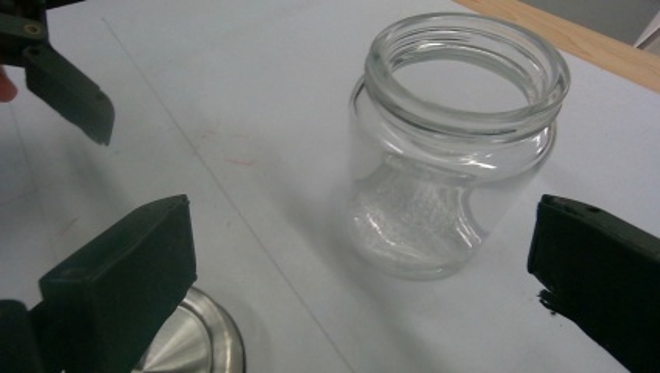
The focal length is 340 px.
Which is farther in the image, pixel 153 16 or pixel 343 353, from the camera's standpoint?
pixel 153 16

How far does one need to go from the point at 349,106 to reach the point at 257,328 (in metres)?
0.162

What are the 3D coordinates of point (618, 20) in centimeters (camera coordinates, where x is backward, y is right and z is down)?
(-104.9, 90.5, -52.0)

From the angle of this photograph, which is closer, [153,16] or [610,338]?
[610,338]

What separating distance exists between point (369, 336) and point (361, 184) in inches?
3.46

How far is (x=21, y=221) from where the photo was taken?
0.194 metres

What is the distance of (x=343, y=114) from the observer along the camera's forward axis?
0.245 metres

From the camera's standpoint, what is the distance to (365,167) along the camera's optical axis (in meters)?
0.215

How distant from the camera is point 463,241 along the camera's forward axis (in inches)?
7.11

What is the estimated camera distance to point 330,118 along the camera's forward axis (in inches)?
9.52

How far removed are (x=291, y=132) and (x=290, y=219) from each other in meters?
0.070

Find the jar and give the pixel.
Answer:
[455,140]

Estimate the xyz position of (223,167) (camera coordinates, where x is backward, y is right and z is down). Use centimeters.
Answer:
(-21.5, -6.7, -1.3)

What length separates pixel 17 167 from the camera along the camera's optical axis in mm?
218

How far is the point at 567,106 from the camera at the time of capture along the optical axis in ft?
0.808

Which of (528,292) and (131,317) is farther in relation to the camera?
(528,292)

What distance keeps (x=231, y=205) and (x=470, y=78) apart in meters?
0.212

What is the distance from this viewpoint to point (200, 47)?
0.980ft
